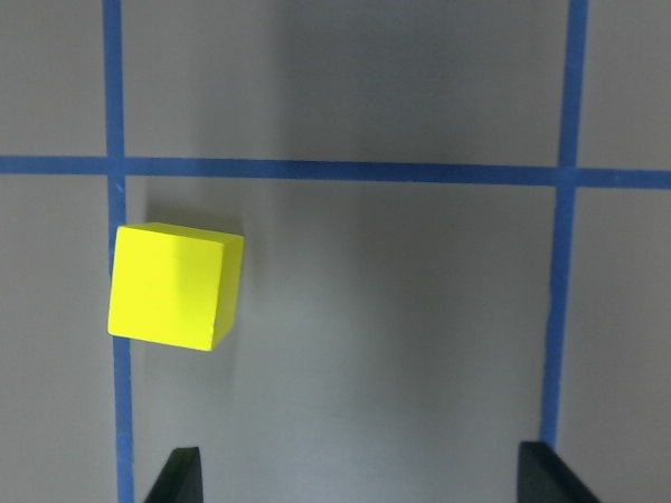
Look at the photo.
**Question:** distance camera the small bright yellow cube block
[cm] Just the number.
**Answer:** 23.7

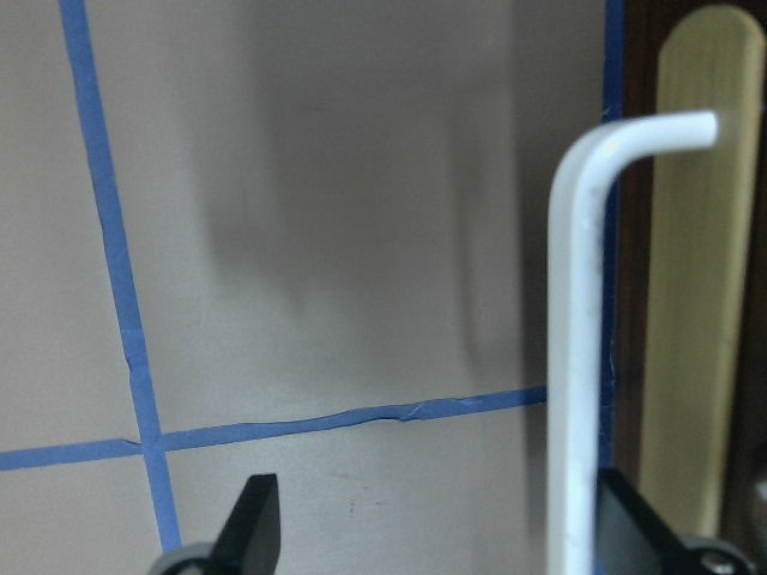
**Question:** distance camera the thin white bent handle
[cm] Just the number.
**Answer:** 15.4

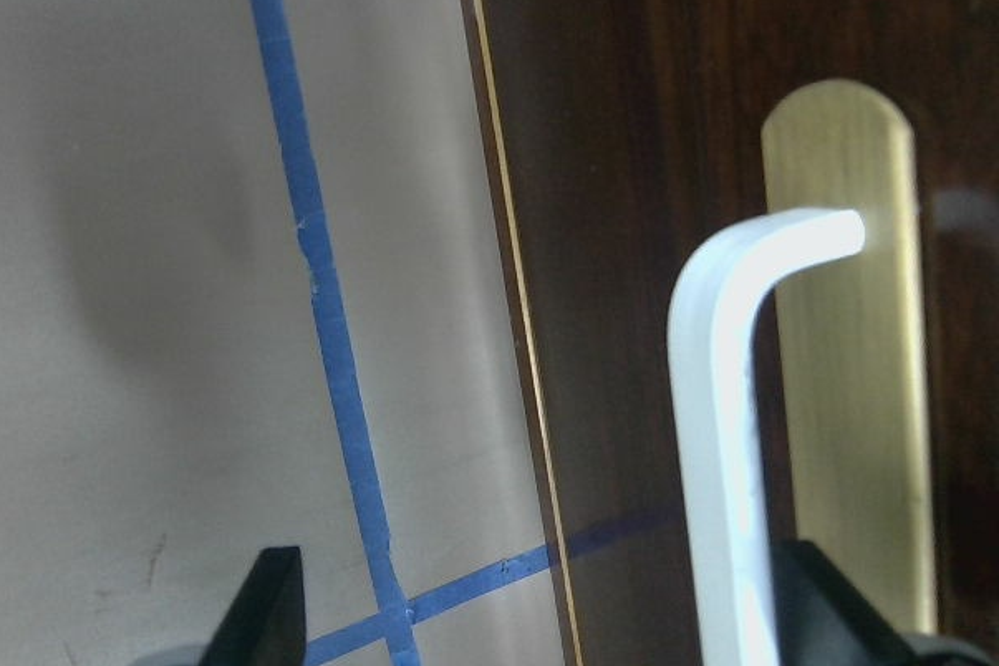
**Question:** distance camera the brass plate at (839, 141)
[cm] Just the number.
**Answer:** 13.1

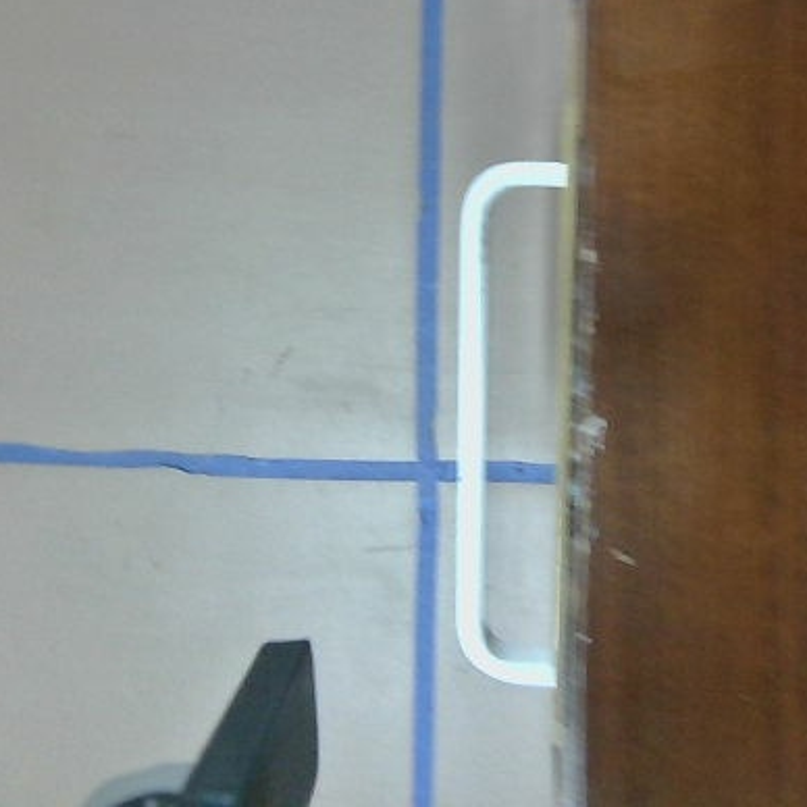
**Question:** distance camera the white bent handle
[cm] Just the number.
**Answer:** 45.3

